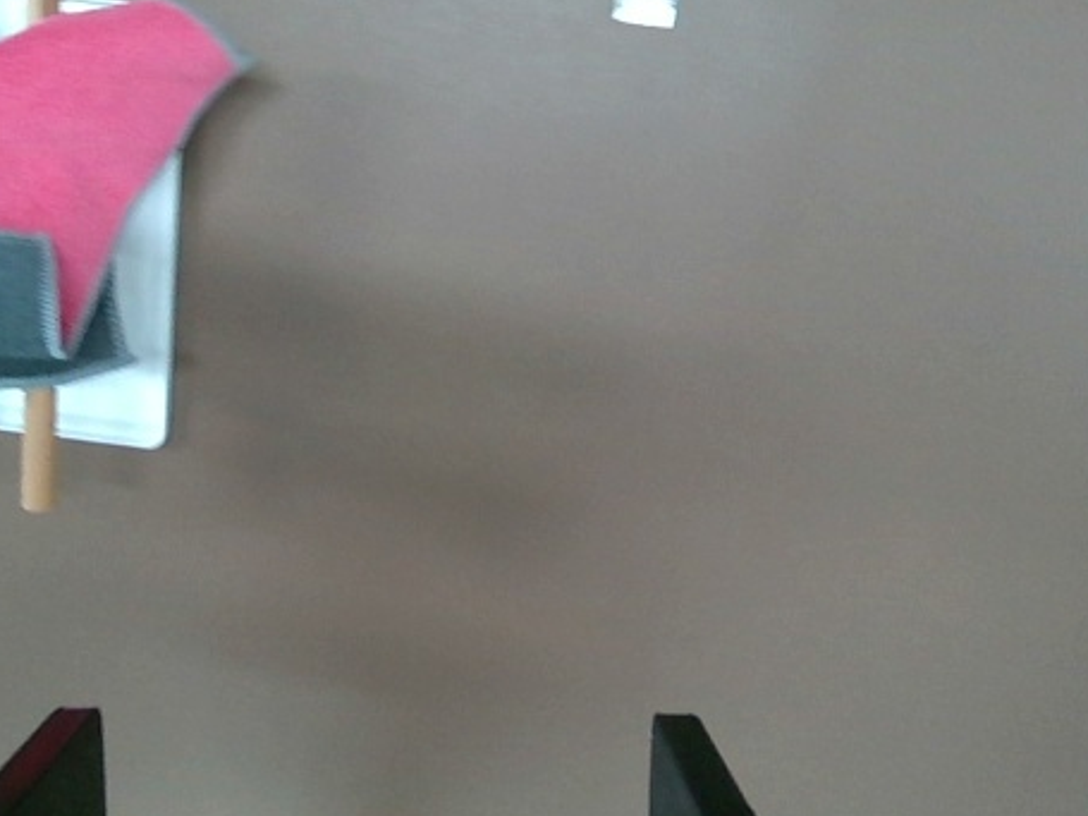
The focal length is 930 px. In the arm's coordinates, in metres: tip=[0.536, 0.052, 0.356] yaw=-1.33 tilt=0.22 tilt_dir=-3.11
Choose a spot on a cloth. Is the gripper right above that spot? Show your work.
Cloth: pixel (29, 128)
Going straight down, the gripper lands at: (451, 295)
Gap right in the picture: about -0.169 m
Gap up in the picture: about 0.097 m
Picture right, in the arm's axes = (cos(yaw), sin(yaw)) = (cos(-1.33), sin(-1.33)) = (0.238, -0.971)
Picture up, in the arm's axes = (-sin(yaw), cos(yaw)) = (0.971, 0.238)
Move = gap right * picture right + gap up * picture up = -0.169 * (0.238, -0.971) + 0.097 * (0.971, 0.238) = (0.054, 0.187) m
New position = tip + move = (0.536, 0.052) + (0.054, 0.187) = (0.590, 0.239) m
Distance to move = sqrt(0.054^2 + 0.187^2) = 0.195 m
Lined up (within 0.02 m)? 0.195 >= 0.02, so no
